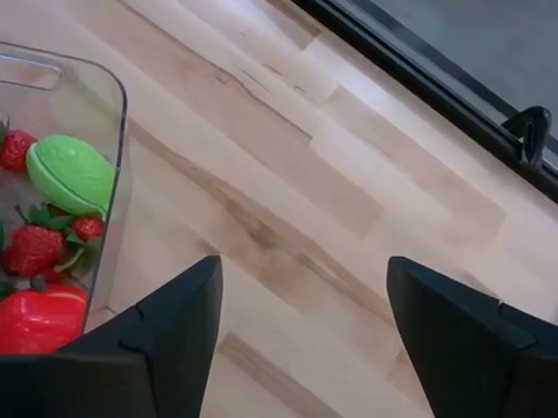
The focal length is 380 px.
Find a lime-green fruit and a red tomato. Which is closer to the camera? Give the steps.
Lime-green fruit: pixel (70, 172), depth ≈ 26.7 cm
Red tomato: pixel (40, 317), depth ≈ 22.6 cm
Comparison: 22.6 < 26.7
Answer: red tomato
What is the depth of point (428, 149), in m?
0.400
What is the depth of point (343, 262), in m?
0.338
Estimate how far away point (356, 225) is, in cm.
35.3
